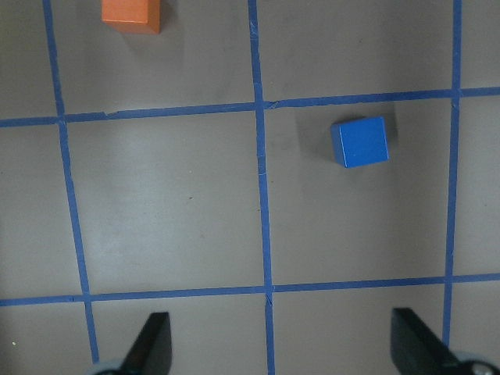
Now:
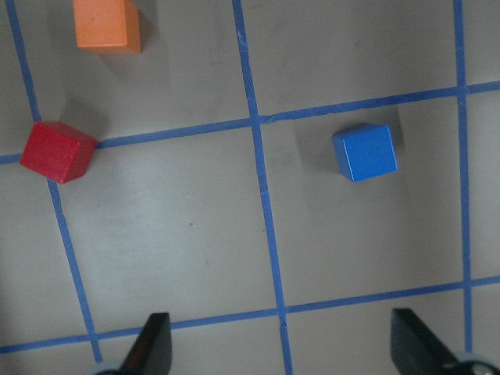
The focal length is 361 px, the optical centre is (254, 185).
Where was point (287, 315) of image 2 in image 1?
[273, 293]
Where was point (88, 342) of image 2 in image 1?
[82, 303]
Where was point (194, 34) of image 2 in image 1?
[209, 20]
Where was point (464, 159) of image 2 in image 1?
[453, 159]
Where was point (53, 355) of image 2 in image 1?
[48, 312]
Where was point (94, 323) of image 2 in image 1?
[89, 284]
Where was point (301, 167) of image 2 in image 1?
[298, 153]
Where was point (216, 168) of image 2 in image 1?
[218, 147]
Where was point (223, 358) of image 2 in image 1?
[210, 330]
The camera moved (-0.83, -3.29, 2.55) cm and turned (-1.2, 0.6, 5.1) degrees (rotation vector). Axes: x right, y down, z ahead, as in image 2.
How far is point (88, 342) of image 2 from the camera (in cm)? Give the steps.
Match in image 1: (82, 303)
Lens distortion: small
With the camera's turn undone = (82, 303) rotated by (1.2, -0.6, -5.1) degrees = (89, 310)
Parallax in y = 310 - 342 = -32 px
Pixels from centre = 310 - 185 = 125 px
Depth = (focal length * move down - pixels from centre * move ahead) / parallax = (361 * (-3.29) - 125 * 2.55) / (-32) = (-1187.69 - 318.75) / (-32) = -1506.44 / (-32) = 47.1 cm
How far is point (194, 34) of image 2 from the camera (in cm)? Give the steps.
Match in image 1: (209, 20)
Lens distortion: small
With the camera's turn undone = (209, 20) rotated by (1.2, -0.6, -5.1) degrees = (190, 15)
Parallax in y = 15 - 34 = -19 px
Pixels from centre = 15 - 185 = -170 px
Depth = (focal length * move down - pixels from centre * move ahead) / parallax = (361 * (-3.29) - (-170) * 2.55) / (-19) = (-1187.69 - (-433.5)) / (-19) = -754.19 / (-19) = 39.7 cm
